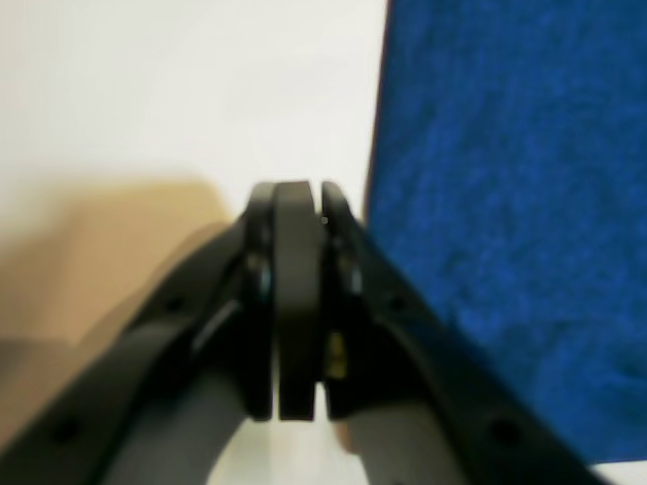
Compared with the spot at (x=75, y=265), is the spot at (x=524, y=430) closer to the camera? Write 1 for yes and 0 for no.
1
Distance of the spot at (x=133, y=162) from the lens? Reply in plain English.
The spot at (x=133, y=162) is at a depth of 13.4 centimeters.
Report the depth value at the spot at (x=77, y=305). Reply in plain English.
Seen from the camera, the spot at (x=77, y=305) lies at a depth of 13.3 centimeters.
Depth estimate for the spot at (x=142, y=260), please. Reply in plain English.
The spot at (x=142, y=260) lies at roughly 13.4 centimeters from the camera.
the camera and the spot at (x=14, y=318) more than 6.3 centimeters apart? Write 1 for yes and 0 for no.
1
How far from the camera would you say the spot at (x=511, y=97) is? Reply in plain English.
The spot at (x=511, y=97) appears at a camera distance of 14.5 centimeters.
